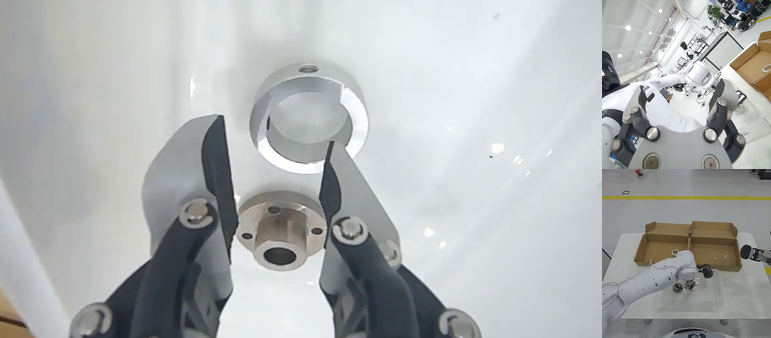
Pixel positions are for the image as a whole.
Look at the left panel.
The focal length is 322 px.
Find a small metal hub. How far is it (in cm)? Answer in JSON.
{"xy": [280, 234], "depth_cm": 17.1}
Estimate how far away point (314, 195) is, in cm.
18.0
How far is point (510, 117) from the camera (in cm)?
14.1
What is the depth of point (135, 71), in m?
0.14
